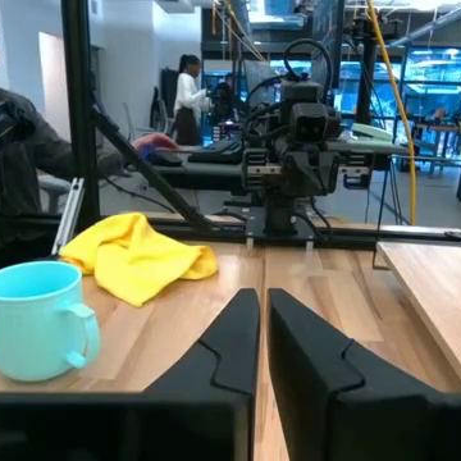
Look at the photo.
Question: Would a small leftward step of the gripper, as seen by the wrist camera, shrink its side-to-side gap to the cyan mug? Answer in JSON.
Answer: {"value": "yes"}

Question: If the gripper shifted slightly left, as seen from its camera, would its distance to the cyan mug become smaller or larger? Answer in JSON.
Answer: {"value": "smaller"}

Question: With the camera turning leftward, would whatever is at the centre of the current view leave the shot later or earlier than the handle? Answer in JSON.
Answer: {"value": "earlier"}

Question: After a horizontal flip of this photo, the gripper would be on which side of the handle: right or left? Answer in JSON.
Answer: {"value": "left"}

